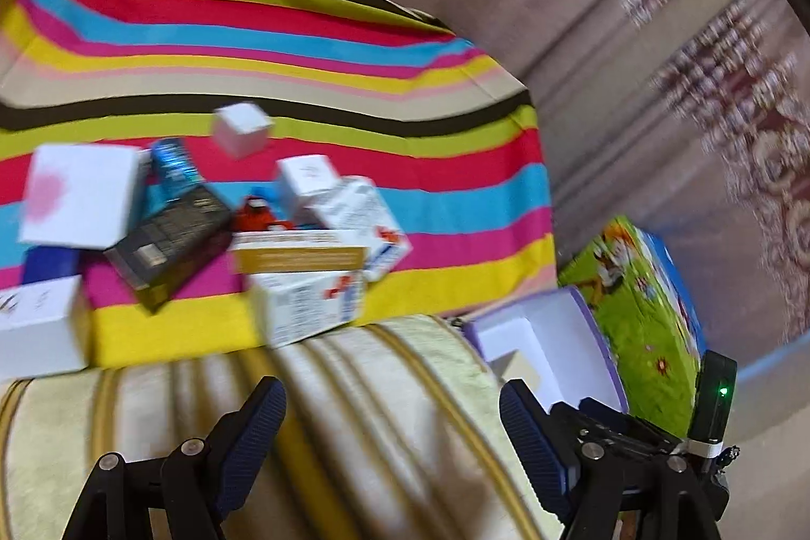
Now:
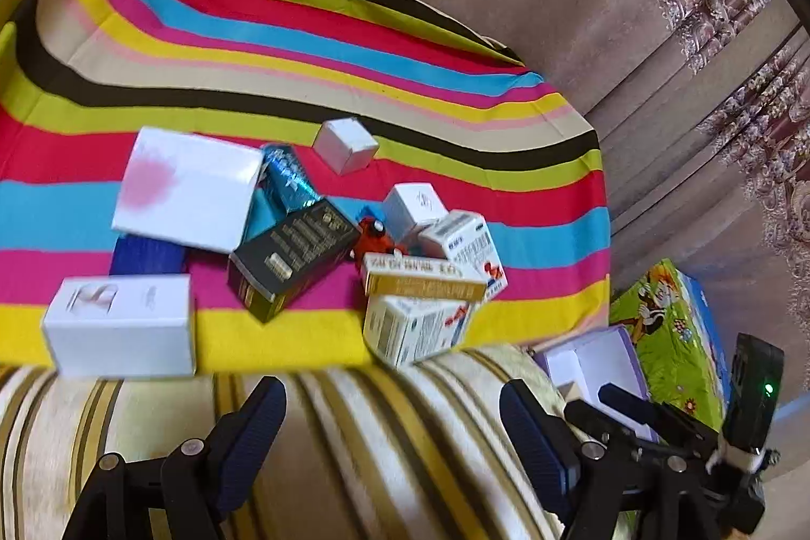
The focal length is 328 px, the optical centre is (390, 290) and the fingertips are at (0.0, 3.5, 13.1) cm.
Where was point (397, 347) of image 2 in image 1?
[271, 325]
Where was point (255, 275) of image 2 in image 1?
[132, 267]
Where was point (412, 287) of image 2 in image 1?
[282, 260]
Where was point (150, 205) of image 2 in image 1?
[47, 215]
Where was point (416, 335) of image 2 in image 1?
[291, 311]
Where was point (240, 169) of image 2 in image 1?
[118, 169]
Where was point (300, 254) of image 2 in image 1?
[173, 241]
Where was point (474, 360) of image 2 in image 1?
[371, 335]
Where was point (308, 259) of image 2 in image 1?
[179, 245]
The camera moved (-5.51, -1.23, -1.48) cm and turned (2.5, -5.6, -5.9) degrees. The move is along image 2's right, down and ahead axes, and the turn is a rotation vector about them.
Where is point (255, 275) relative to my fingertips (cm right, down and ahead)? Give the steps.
Match in image 1: (132, 267)
Lens distortion: too large to triangulate
Depth ≈ 16.4 cm
Right of the camera ≈ -7.2 cm
Down from the camera ≈ -0.8 cm
From the fingertips = (right, down, depth) − fingertips = (-7.2, -0.8, 16.4) − (0.0, 3.5, 13.1) = (-7.2, -4.3, 3.3) cm
Between the fingers? no
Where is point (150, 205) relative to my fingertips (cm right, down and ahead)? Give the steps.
Match in image 1: (47, 215)
Lens distortion: too large to triangulate
Depth ≈ 14.8 cm
Right of the camera ≈ -14.0 cm
Down from the camera ≈ -5.0 cm
From the fingertips = (right, down, depth) − fingertips = (-14.0, -5.0, 14.8) − (0.0, 3.5, 13.1) = (-14.0, -8.5, 1.7) cm
Between the fingers? no
